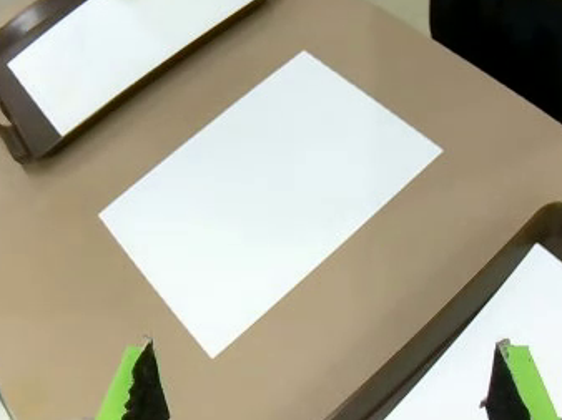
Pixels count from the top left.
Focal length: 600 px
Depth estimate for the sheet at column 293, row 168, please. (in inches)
23.5 in
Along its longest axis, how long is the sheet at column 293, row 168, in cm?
29.3 cm
